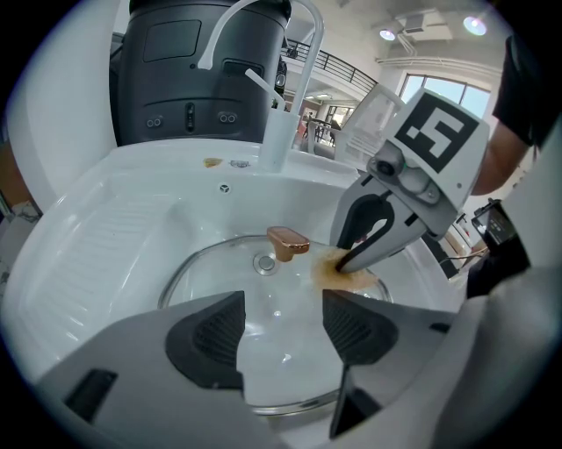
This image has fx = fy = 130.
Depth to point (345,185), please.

12.1in

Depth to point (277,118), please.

7.3in

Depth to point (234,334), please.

2.7in

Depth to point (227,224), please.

11.7in

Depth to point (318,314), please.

9.6in

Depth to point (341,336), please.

2.5in

